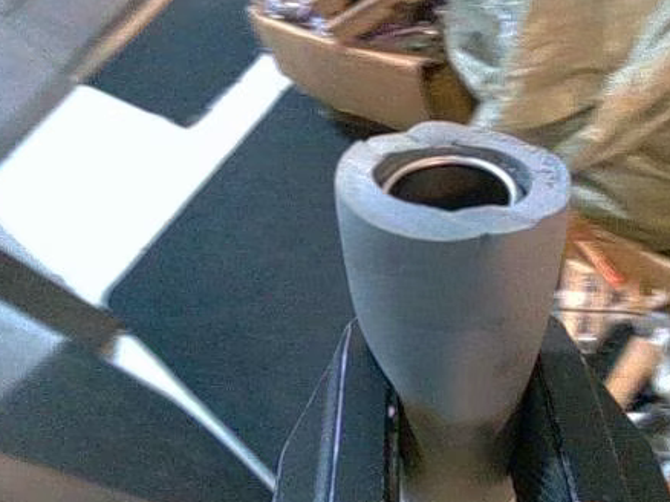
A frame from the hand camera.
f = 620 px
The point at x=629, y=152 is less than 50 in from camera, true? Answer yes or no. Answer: Yes.
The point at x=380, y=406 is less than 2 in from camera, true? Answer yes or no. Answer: No.
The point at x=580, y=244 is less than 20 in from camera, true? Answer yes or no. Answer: No.
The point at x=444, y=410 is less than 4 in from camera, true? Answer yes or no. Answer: Yes.
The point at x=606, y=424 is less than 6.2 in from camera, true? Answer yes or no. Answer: Yes.
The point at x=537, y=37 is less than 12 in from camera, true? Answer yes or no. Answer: No.
